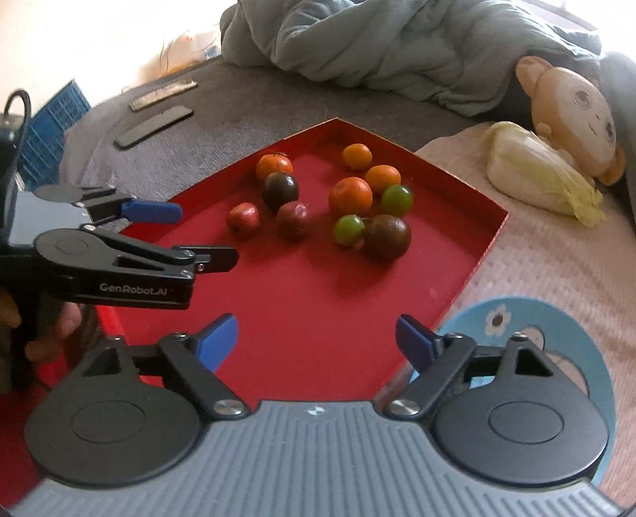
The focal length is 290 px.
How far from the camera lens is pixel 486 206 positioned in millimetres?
258

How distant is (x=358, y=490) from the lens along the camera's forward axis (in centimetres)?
3.6

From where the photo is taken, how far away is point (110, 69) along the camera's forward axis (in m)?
1.072

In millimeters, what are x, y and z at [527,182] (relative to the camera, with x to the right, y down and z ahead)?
(241, -77, 274)

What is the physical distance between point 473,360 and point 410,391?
0.100ft

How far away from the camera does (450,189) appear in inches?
11.09

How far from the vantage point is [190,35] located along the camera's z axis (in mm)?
1196

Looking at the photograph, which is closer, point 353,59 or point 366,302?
point 366,302

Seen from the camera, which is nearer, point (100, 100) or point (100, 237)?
point (100, 237)

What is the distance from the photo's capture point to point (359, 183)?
10.37 inches

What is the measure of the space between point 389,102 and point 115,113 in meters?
0.603

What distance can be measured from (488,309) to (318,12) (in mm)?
514

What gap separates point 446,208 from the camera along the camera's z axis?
287 millimetres

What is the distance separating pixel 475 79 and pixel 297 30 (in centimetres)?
30.9

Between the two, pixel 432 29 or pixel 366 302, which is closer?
pixel 366 302

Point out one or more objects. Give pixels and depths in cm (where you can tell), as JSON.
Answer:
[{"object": "red tray", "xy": [302, 318], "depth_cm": 21.9}, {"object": "blue cartoon plate", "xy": [557, 330], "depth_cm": 18.4}, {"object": "cabbage", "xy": [541, 175], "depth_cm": 26.0}, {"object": "plush monkey", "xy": [572, 115]}]

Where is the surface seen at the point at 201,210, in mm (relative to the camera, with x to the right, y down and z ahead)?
(-120, -40, 290)

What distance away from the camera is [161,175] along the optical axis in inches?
13.52
